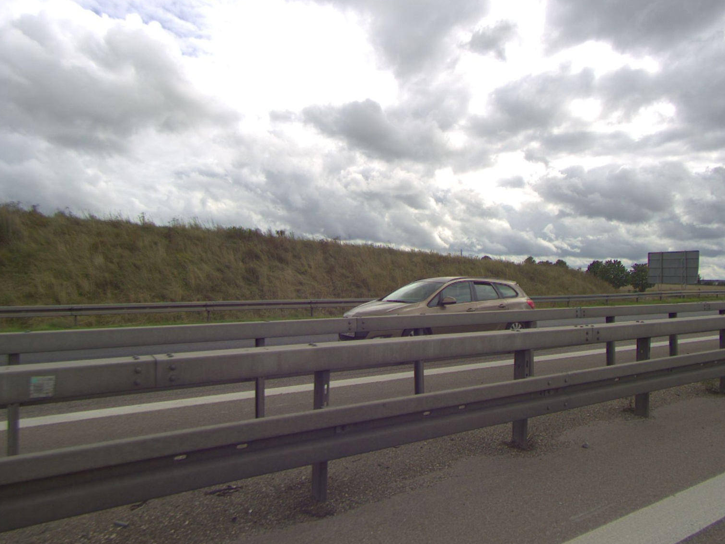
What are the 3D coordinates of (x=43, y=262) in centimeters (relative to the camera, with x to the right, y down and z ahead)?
(-1536, -45, 2217)

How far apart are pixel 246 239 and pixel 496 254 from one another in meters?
30.2

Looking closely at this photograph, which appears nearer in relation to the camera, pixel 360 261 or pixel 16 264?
pixel 16 264

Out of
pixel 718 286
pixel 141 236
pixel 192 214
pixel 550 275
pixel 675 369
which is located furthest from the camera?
pixel 550 275

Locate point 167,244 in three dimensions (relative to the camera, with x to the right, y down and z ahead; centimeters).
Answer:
(-1149, -158, 2745)

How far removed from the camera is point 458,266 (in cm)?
4206

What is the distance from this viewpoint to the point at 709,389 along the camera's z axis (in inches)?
249

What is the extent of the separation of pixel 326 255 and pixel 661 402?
28542 mm

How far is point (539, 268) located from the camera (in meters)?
50.4

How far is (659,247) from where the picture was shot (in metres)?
44.1

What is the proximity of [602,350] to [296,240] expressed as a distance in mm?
26373

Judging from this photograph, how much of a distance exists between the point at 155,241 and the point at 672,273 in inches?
1690

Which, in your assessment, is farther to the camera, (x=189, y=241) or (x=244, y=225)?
(x=244, y=225)

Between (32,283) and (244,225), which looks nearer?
(32,283)

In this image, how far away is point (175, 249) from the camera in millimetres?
27436

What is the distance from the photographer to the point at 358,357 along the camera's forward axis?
323cm

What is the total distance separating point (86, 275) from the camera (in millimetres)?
22737

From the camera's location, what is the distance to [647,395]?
231 inches

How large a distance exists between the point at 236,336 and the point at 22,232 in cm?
2510

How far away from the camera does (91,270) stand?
75.2 ft

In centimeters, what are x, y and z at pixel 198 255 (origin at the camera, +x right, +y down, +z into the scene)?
(-986, -97, 2793)

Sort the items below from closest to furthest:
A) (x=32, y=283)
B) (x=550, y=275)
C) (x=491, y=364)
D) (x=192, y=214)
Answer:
1. (x=491, y=364)
2. (x=32, y=283)
3. (x=192, y=214)
4. (x=550, y=275)

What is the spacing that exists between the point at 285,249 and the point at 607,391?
2849 centimetres
